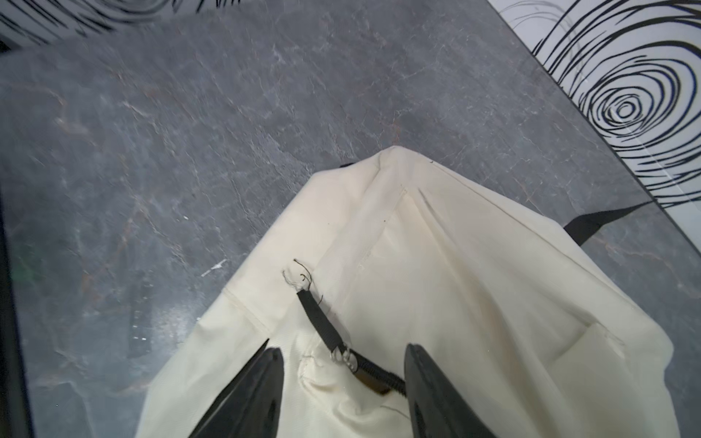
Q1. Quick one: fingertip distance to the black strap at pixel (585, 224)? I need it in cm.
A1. 38.1

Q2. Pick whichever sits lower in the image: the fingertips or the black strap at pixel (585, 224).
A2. the fingertips

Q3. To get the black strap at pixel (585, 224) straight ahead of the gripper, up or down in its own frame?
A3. down

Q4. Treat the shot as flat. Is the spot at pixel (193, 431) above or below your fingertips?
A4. below

